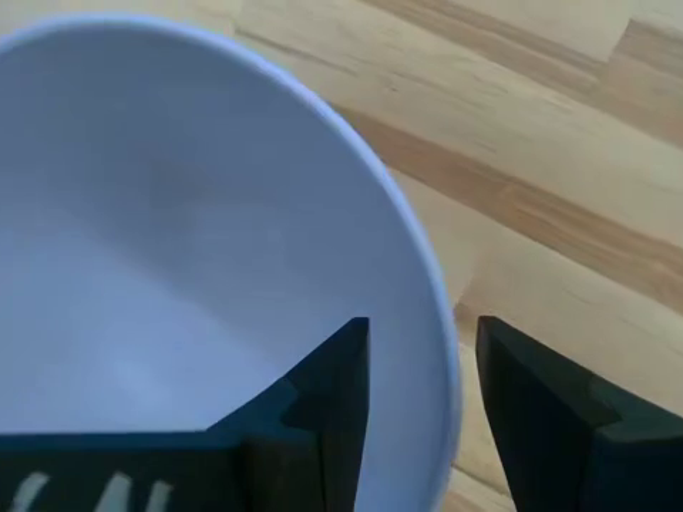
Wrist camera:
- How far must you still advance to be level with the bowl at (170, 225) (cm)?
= 4.6
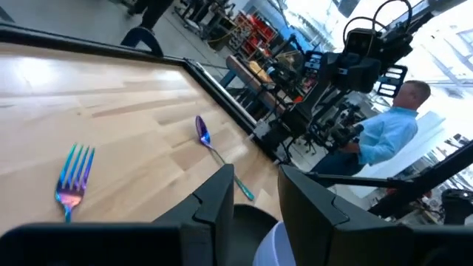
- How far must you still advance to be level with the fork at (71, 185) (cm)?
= 10.9
